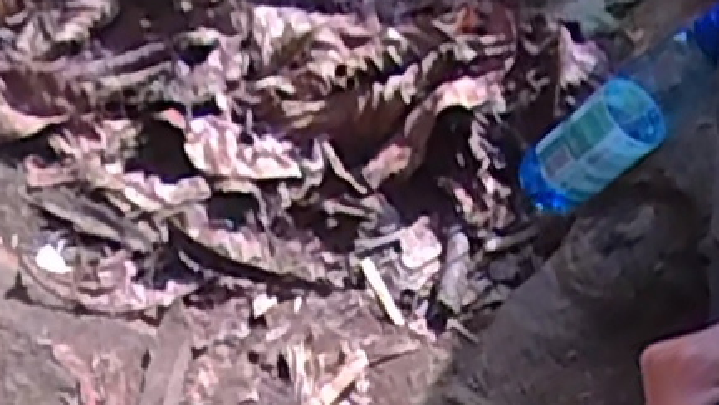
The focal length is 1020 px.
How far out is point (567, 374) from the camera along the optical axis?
2.296 ft

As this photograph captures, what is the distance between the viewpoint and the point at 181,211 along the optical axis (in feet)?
2.75

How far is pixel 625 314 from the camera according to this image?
71.9 centimetres

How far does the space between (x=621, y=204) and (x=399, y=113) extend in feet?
0.70

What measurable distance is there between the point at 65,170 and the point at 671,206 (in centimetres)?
49.5

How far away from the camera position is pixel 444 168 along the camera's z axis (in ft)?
2.84

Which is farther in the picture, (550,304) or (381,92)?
(381,92)

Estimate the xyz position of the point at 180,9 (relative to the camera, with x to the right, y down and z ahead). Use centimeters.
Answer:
(-18.7, -20.1, 105.5)

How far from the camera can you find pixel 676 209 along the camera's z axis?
75.0 cm

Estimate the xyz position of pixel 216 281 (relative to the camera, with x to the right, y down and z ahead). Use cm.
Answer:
(-11.0, 6.1, 78.4)

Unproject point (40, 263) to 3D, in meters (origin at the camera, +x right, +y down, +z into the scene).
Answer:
(-0.249, 0.047, 0.793)

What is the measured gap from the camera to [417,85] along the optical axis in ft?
2.91

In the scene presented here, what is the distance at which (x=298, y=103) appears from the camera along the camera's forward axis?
2.968ft

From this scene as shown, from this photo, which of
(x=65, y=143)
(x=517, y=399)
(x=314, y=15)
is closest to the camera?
(x=517, y=399)

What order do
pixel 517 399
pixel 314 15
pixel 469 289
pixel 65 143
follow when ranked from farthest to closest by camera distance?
1. pixel 314 15
2. pixel 65 143
3. pixel 469 289
4. pixel 517 399

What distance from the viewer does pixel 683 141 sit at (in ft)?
2.56

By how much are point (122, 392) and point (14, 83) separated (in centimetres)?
37.0

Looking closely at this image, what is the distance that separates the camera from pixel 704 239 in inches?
28.76

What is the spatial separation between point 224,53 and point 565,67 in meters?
0.32

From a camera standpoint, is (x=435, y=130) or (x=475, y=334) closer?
(x=475, y=334)

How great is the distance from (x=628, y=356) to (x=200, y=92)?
438mm

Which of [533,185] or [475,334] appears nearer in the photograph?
[475,334]

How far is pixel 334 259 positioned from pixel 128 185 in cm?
18.8
